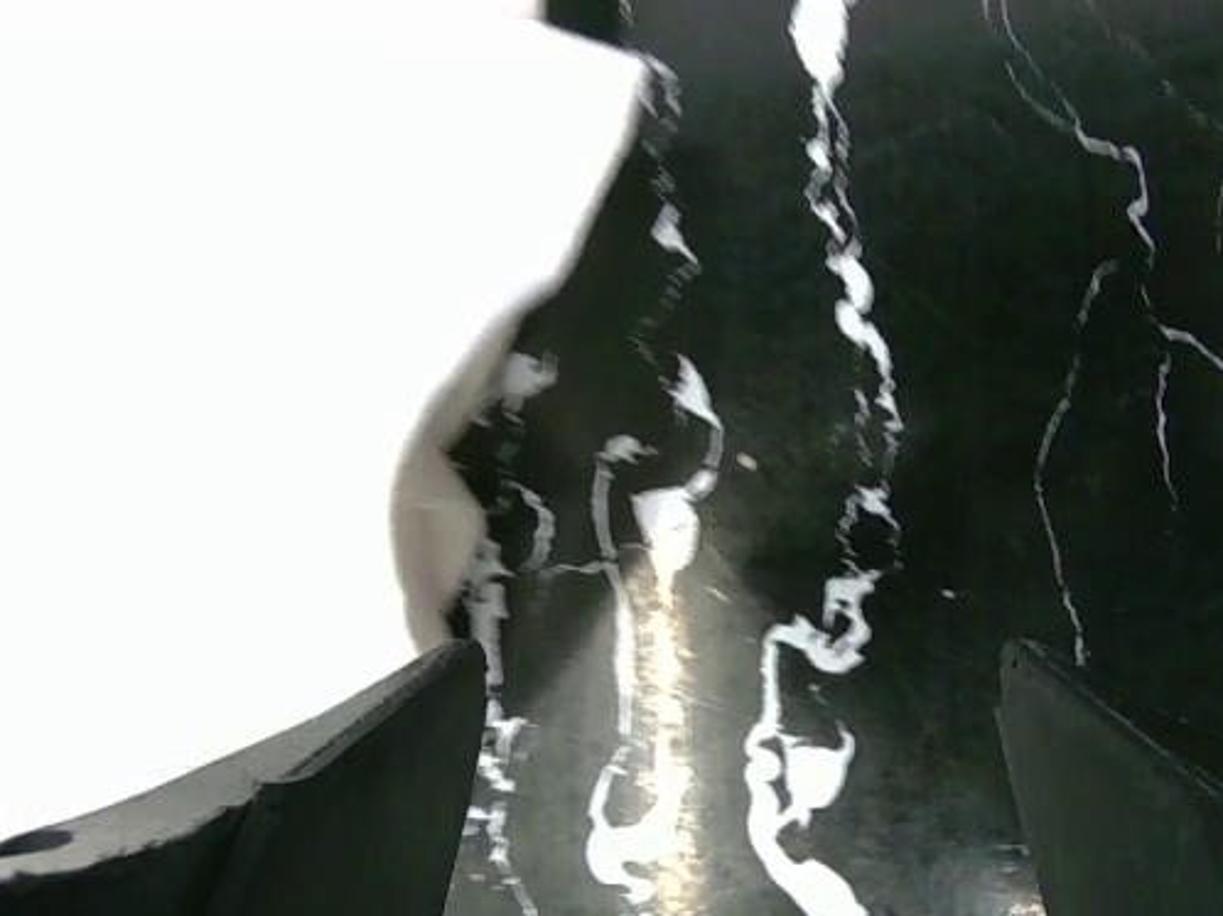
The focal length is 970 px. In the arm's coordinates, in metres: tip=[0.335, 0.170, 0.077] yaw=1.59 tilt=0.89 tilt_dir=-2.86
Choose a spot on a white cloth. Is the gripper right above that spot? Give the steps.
White cloth: pixel (271, 187)
Spot straight below the gripper: (822, 626)
Offset right in the picture ≈ -0.131 m
Offset up in the picture ≈ 0.104 m
Picture right, in the arm's axes = (cos(yaw), sin(yaw)) = (cos(1.59), sin(1.59)) = (-0.019, 1.000)
Picture up, in the arm's axes = (-sin(yaw), cos(yaw)) = (-1.000, -0.019)
Move = offset right · picture right + offset up · picture up = -0.131 · (-0.019, 1.000) + 0.104 · (-1.000, -0.019) = (-0.102, -0.133) m
New position = tip + move = (0.335, 0.170) + (-0.102, -0.133) = (0.233, 0.037) m
Length of the move = √((-0.102)² + (-0.133)²) = 0.168 m
Lined up (within 0.02 m)? 0.168 ≥ 0.02, so no
